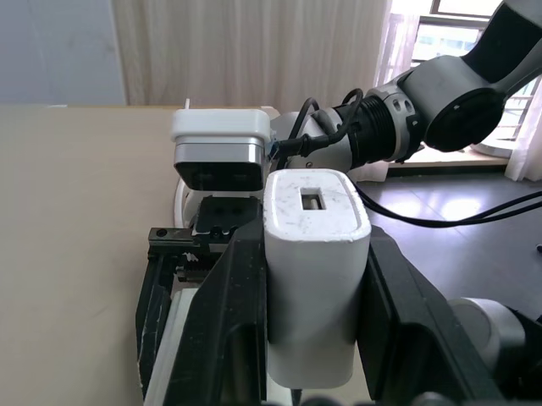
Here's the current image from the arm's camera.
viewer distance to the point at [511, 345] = 33.1 cm
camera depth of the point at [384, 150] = 28.5 cm
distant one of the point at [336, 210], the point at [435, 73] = the point at [435, 73]
